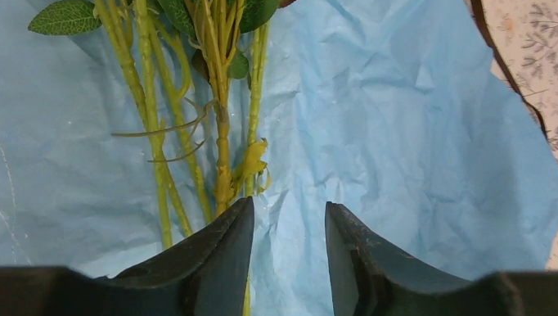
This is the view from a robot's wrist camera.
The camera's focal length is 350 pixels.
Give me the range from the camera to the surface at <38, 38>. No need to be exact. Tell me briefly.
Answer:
Roughly 194mm.
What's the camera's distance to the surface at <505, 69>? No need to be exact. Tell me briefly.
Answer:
Close to 340mm.
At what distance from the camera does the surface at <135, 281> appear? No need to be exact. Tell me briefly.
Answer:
Estimated at 68mm.
